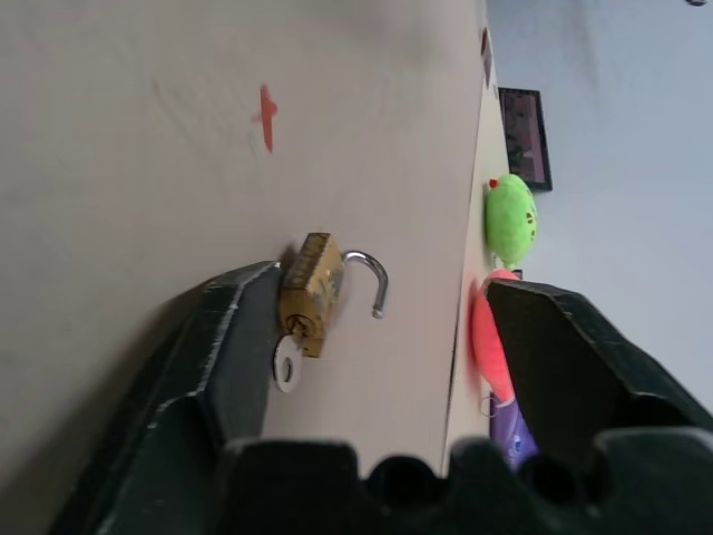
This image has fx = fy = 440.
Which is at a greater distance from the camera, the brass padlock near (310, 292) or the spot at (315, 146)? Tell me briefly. The spot at (315, 146), it's more distant.
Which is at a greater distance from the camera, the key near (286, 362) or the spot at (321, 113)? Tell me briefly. The spot at (321, 113), it's more distant.
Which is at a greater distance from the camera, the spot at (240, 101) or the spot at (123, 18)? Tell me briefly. The spot at (240, 101), it's more distant.
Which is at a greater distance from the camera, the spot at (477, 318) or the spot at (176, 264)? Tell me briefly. The spot at (477, 318), it's more distant.
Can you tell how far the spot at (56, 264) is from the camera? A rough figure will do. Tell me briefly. Roughly 6 centimeters.
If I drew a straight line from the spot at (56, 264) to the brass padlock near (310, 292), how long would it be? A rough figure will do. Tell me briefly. 6 centimeters
